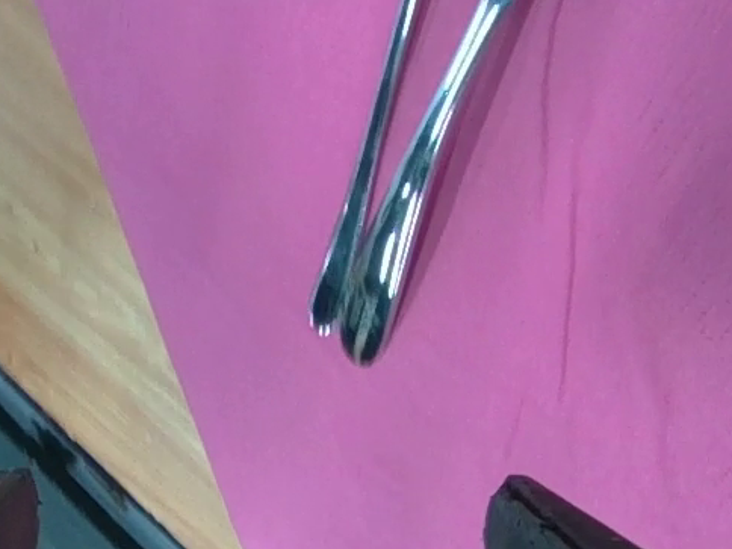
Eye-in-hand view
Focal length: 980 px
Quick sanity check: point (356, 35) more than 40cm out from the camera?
no
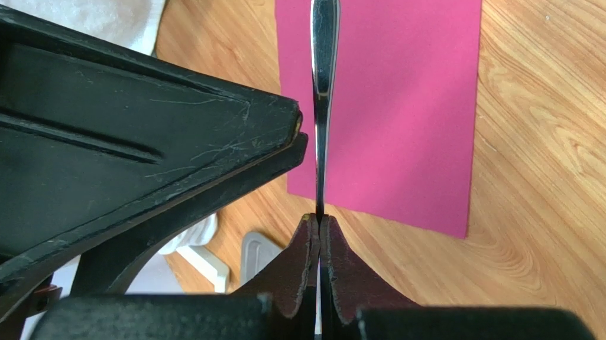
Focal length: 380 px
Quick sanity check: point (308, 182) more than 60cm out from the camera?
no
